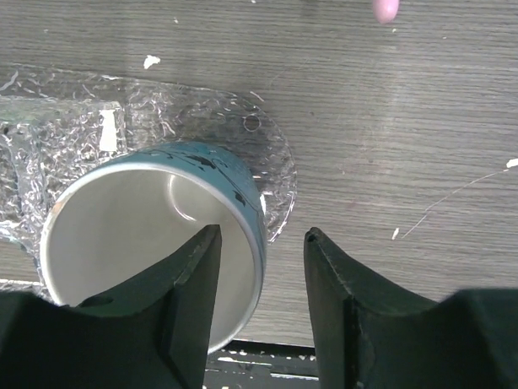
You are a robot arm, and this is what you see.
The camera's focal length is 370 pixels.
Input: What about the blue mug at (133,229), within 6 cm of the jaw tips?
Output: no
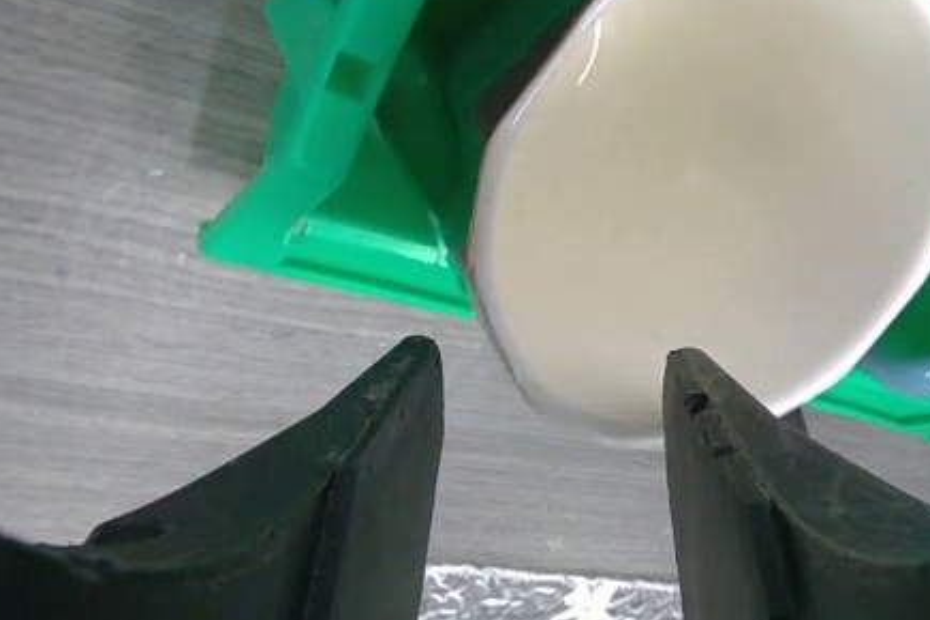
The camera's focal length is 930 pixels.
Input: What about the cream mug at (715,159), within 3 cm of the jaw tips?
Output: no
